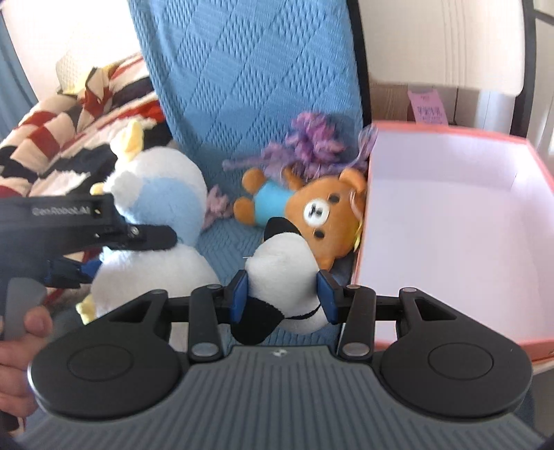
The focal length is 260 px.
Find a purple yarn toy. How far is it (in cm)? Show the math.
Position in the image: (312, 142)
Opposite edges: (299, 114), (299, 177)
Apparent size = 177 − 114 = 63 px
Real size ≈ 9.0 cm
Depth = focal length × real size ÷ apparent size = 260 × 9.0 ÷ 63 = 37.1 cm
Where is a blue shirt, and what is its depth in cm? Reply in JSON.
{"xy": [271, 202], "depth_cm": 38.7}
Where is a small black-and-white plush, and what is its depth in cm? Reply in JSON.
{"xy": [280, 263], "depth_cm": 12.3}
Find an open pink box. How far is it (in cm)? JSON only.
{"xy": [450, 222], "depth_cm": 33.9}
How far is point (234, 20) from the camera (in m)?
0.27
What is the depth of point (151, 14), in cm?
28.4
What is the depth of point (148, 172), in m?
0.17
